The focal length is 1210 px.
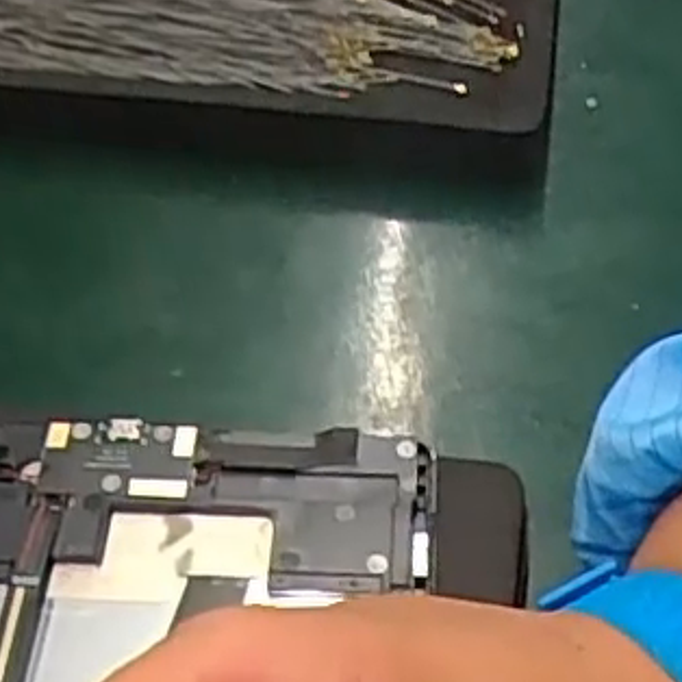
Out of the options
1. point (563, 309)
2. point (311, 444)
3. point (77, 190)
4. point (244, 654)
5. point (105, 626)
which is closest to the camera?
point (244, 654)

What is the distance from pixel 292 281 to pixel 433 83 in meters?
0.10

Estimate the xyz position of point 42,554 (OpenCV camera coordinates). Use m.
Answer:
(-0.068, 0.049, 0.274)

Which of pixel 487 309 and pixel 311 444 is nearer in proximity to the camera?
pixel 311 444

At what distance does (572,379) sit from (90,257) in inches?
5.99

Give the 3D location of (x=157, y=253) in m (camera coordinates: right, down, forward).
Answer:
(-0.058, -0.028, 0.385)

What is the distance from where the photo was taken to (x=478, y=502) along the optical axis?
0.29 m

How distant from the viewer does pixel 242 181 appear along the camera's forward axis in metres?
0.40

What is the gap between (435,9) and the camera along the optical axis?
1.459ft

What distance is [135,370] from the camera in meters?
0.35

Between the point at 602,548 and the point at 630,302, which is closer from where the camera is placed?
the point at 602,548

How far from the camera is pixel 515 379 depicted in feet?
1.12

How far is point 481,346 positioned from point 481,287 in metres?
0.03

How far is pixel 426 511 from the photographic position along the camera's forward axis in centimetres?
28.4

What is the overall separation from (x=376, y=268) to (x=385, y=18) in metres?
0.11

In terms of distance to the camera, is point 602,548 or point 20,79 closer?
point 602,548

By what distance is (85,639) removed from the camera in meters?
0.26

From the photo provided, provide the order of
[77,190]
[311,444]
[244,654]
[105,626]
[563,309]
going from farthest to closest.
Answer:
[77,190], [563,309], [311,444], [105,626], [244,654]

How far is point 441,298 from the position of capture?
1.198ft

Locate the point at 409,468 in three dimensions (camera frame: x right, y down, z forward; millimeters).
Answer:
(16, 30, 288)

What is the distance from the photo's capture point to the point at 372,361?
0.35 metres

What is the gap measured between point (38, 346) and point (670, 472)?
195mm

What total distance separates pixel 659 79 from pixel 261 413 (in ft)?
0.67
